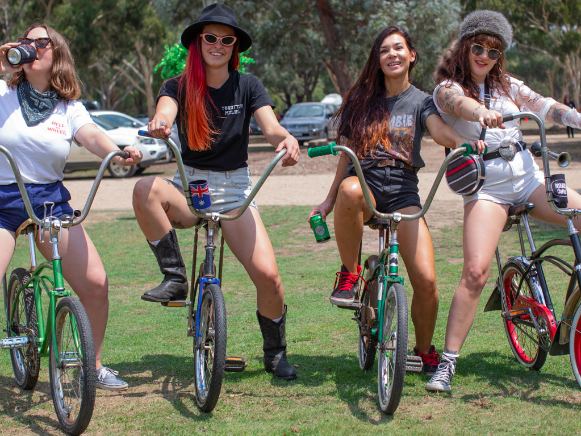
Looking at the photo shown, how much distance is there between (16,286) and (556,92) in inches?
2899

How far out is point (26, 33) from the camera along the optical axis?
3809 mm

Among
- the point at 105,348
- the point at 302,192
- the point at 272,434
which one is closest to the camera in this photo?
the point at 272,434

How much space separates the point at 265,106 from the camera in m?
4.07

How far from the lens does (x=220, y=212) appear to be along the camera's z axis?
408 cm

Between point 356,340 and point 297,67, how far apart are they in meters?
32.8

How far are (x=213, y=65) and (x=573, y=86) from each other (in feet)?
123

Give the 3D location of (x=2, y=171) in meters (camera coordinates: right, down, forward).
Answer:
(-1.54, -0.25, 3.67)

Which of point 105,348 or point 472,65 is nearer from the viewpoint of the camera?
point 472,65

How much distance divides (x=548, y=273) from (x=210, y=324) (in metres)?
4.37

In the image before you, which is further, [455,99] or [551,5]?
[551,5]

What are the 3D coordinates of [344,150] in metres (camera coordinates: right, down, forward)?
(0.28, -0.34, 3.52)

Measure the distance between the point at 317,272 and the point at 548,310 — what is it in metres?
3.77

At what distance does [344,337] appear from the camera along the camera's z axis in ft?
17.0

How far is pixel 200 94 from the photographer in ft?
12.9

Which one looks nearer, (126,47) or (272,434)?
(272,434)

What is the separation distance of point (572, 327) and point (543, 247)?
0.55 m

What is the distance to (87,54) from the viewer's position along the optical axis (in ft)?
108

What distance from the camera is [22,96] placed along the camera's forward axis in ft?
12.3

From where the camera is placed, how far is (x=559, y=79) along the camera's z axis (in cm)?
7154

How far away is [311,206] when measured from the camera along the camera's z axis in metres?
12.1

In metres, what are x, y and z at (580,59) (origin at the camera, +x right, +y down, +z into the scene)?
(15.75, -8.60, 37.39)

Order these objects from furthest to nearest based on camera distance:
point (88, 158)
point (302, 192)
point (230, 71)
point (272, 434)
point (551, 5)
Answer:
1. point (551, 5)
2. point (88, 158)
3. point (302, 192)
4. point (230, 71)
5. point (272, 434)
